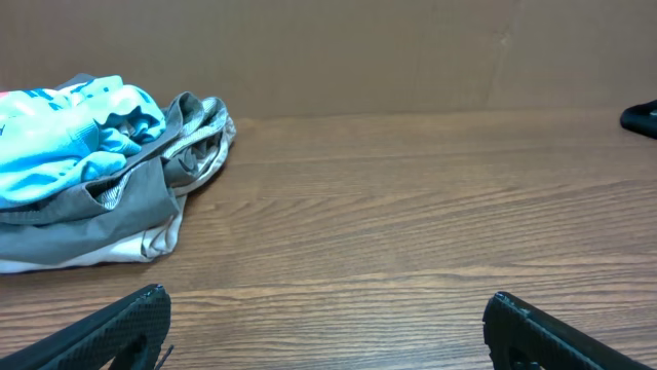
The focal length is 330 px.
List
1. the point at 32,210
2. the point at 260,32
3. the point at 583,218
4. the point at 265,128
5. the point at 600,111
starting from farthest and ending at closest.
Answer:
the point at 600,111 → the point at 265,128 → the point at 260,32 → the point at 583,218 → the point at 32,210

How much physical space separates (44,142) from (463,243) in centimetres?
38.7

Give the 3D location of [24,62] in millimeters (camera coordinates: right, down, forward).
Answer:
(-458, -185, 496)

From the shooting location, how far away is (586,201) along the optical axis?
395mm

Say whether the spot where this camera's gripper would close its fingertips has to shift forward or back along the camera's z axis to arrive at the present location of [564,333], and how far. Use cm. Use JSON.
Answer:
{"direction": "back", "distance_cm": 2.7}

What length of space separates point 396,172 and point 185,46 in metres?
0.372

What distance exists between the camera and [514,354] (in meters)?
0.082

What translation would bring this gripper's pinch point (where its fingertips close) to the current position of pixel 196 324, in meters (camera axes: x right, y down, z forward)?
(-0.102, 0.073, 0.162)

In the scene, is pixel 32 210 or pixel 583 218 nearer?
pixel 32 210

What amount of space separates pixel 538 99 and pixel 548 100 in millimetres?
23

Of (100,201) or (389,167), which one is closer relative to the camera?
(100,201)

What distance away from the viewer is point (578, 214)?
0.374m

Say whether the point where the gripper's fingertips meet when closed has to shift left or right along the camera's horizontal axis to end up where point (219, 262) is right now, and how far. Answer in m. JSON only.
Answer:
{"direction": "left", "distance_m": 0.102}

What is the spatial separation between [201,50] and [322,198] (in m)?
0.318

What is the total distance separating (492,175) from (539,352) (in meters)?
0.409

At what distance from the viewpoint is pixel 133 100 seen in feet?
1.176

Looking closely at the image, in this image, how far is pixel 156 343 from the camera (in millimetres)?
89

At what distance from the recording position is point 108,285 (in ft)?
0.935

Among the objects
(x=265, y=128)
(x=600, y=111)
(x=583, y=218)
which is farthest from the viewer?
(x=600, y=111)

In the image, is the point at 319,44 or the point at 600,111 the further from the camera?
the point at 600,111

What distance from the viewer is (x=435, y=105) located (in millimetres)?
617

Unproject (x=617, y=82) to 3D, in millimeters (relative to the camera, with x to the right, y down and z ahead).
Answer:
(551, -197, 632)

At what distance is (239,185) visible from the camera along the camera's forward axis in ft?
1.362

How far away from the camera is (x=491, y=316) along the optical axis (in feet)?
0.306

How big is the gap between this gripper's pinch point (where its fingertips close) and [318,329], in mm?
177

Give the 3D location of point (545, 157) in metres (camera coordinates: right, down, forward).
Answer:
(0.315, -0.041, 0.482)

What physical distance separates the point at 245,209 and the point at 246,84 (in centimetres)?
26.8
